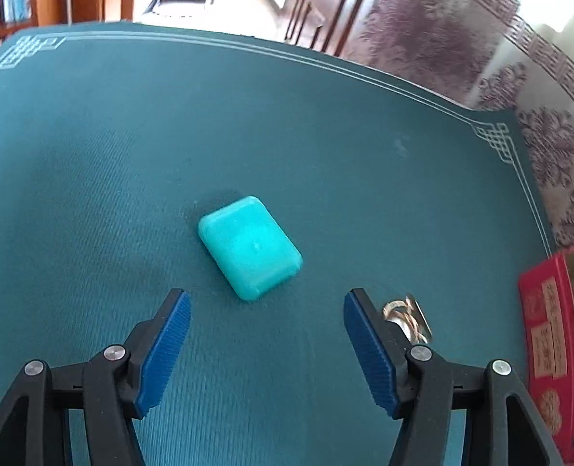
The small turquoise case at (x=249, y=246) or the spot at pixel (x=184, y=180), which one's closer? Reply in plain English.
The small turquoise case at (x=249, y=246) is in front.

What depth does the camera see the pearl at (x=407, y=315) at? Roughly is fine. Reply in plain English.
The camera is 15 centimeters from the pearl at (x=407, y=315).

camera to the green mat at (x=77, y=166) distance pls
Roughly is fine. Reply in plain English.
Maybe 15 centimeters.

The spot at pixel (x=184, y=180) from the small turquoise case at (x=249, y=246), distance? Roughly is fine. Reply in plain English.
Close to 7 centimeters.

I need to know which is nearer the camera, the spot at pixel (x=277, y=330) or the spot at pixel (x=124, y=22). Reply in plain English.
The closer one is the spot at pixel (x=277, y=330).

